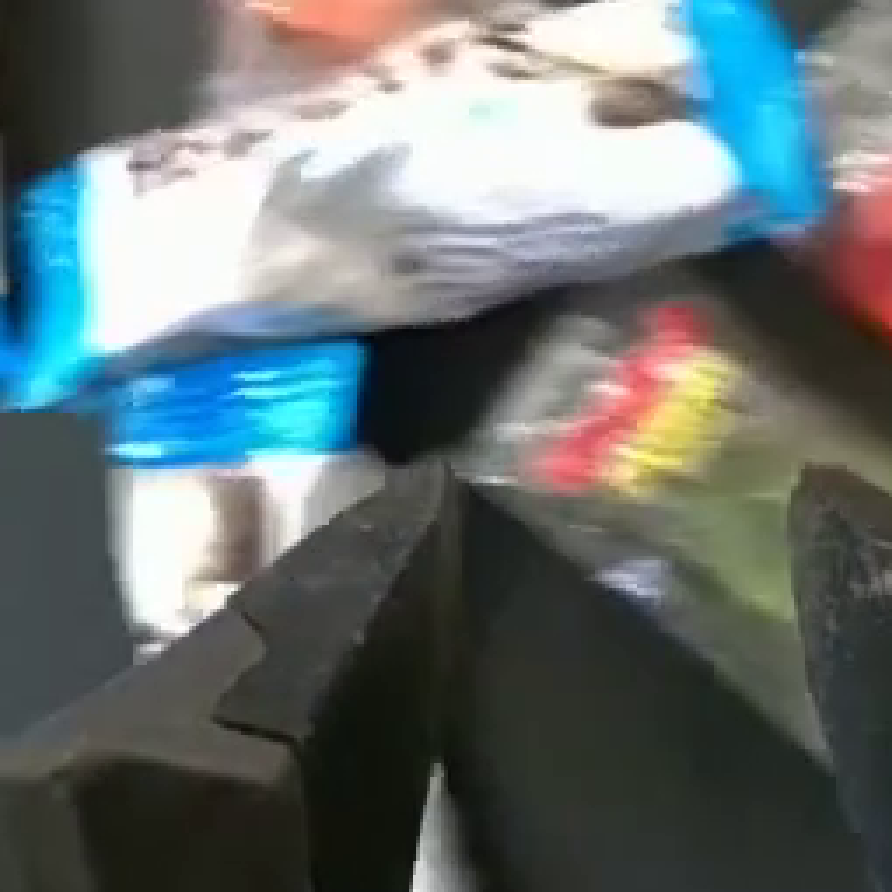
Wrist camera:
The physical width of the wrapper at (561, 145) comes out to 3 cm.
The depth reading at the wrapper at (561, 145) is 12 cm.
